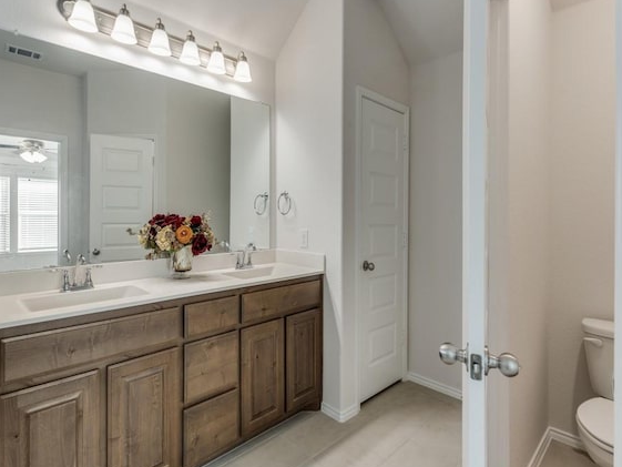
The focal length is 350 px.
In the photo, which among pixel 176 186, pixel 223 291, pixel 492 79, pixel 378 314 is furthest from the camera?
pixel 378 314

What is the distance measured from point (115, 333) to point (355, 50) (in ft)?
7.05

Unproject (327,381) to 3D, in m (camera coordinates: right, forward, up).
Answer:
(0.11, 2.37, -0.99)

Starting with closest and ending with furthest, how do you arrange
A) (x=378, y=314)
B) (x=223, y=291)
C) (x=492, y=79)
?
(x=492, y=79) < (x=223, y=291) < (x=378, y=314)

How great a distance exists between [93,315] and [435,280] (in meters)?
2.29

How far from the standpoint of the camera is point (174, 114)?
2.16 meters

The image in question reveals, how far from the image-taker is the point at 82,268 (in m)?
1.74

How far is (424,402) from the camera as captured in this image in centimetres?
256

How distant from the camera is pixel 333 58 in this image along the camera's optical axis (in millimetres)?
2240

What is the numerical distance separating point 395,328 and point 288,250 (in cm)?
106

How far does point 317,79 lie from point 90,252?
5.80ft

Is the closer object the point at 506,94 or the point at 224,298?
the point at 506,94

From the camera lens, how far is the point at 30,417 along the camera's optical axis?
48.4 inches

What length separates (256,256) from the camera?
101 inches

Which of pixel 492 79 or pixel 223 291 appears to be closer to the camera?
pixel 492 79

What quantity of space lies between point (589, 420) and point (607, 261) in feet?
2.67

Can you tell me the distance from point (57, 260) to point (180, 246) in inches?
23.5

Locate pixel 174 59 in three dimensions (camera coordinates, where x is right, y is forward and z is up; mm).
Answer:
(-851, 2096, 1084)

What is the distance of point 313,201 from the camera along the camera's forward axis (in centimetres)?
241

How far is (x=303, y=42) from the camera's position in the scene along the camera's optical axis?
8.00ft

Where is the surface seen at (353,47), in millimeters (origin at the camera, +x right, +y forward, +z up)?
(273, 2261, 1226)

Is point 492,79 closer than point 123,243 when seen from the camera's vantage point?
Yes

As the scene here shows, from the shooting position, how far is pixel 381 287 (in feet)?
8.63
